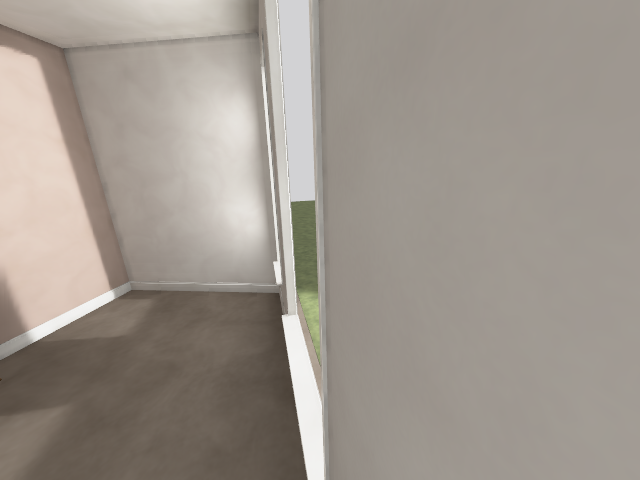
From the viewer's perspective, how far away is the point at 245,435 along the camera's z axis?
1.409 metres

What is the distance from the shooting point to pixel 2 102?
2020mm

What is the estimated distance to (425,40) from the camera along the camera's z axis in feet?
0.556

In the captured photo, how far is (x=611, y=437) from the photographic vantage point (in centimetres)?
9.3

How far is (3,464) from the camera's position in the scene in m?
1.301

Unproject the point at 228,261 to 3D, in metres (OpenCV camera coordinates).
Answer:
(-1.125, 0.264, 2.952)

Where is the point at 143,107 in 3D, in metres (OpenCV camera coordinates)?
(-1.844, -1.384, 2.509)

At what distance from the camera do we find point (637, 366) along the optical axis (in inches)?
3.33

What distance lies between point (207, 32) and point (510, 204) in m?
3.028

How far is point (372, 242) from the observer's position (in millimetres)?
285

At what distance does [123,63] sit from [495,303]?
355.6 cm

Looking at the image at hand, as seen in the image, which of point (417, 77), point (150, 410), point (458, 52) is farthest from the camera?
point (150, 410)

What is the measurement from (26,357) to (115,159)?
6.652 ft

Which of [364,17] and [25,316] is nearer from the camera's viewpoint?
[364,17]

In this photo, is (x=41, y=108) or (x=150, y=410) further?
(x=41, y=108)

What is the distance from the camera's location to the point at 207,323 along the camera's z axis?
2.444 m

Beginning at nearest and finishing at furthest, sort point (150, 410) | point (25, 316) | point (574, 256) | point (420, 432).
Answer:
1. point (574, 256)
2. point (420, 432)
3. point (150, 410)
4. point (25, 316)

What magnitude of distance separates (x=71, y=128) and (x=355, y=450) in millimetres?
3695

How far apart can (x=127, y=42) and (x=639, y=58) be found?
353.2cm

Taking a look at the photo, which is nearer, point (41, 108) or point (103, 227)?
point (41, 108)

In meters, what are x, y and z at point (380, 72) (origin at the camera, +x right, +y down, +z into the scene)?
(0.058, -0.162, 0.232)

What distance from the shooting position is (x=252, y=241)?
284.6 centimetres

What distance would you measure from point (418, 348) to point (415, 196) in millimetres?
134
